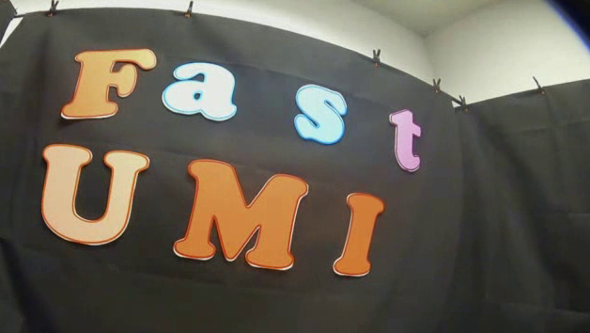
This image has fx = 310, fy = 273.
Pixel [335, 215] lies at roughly 0.967 m from the camera.
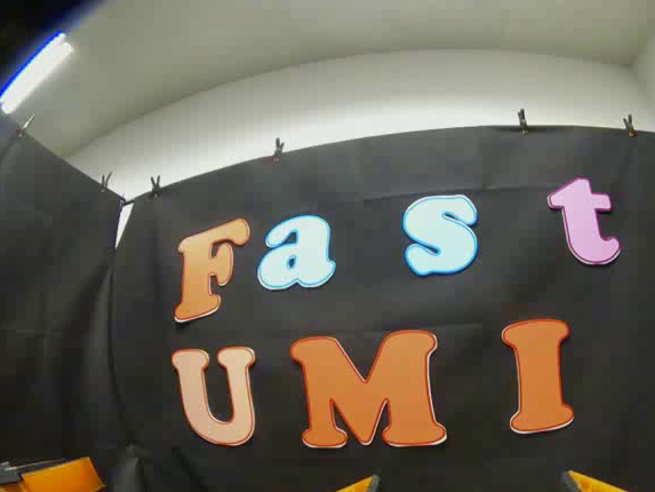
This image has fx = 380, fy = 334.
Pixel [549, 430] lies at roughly 0.592 m from the camera.
